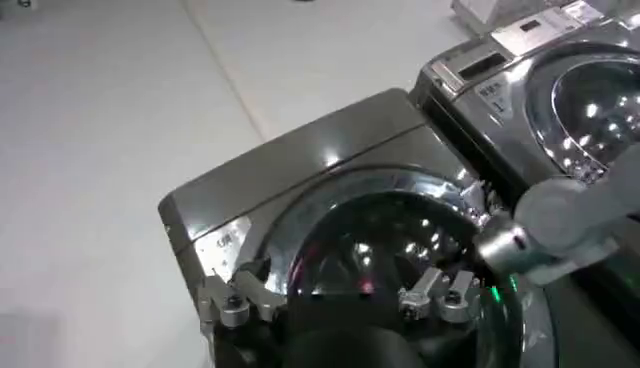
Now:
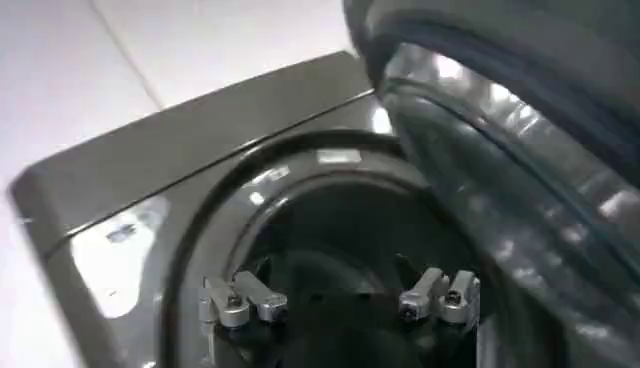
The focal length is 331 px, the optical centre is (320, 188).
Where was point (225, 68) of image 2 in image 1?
[307, 73]
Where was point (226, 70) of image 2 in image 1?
[308, 75]
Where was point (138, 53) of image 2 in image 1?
[236, 64]
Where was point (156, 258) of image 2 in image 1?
[247, 258]
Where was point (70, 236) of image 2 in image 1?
[194, 240]
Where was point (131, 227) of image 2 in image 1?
[231, 234]
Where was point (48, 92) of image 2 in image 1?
[172, 103]
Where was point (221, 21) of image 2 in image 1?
[305, 27]
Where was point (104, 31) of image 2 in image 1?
[210, 46]
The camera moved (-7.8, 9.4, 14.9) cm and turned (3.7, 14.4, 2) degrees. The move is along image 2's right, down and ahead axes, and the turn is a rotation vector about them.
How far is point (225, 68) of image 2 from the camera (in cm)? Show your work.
Same point in image 1: (307, 73)
Lens distortion: small
With the camera's turn undone = (307, 73) rotated by (-3.7, -14.4, -2) degrees = (218, 94)
Parallax in y = 94 − 68 = 26 px
Pixels from centre = 94 − 188 = -94 px
Depth = (focal length × move down − pixels from centre × move ahead) / parallax = (331 × 9.4 − (-94) × 14.9) / 26 = (3111.4 − (-1400.6)) / 26 = 4512 / 26 = 173.5 cm
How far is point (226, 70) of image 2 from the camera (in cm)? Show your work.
Same point in image 1: (308, 75)
Lens distortion: small
With the camera's turn undone = (308, 75) rotated by (-3.7, -14.4, -2) degrees = (219, 96)
Parallax in y = 96 − 70 = 26 px
Pixels from centre = 96 − 188 = -92 px
Depth = (focal length × move down − pixels from centre × move ahead) / parallax = (331 × 9.4 − (-92) × 14.9) / 26 = (3111.4 − (-1370.8)) / 26 = 4482.2 / 26 = 172.4 cm
